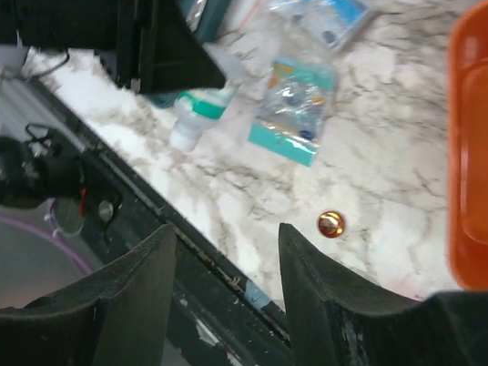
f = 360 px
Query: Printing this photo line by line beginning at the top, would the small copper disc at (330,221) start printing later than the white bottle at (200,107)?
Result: Yes
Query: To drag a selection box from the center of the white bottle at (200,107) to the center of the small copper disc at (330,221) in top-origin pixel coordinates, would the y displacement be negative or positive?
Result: Positive
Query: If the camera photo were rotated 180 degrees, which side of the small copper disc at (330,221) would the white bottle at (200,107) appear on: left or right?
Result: Right
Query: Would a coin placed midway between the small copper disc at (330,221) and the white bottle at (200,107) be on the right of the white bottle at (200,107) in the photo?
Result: Yes
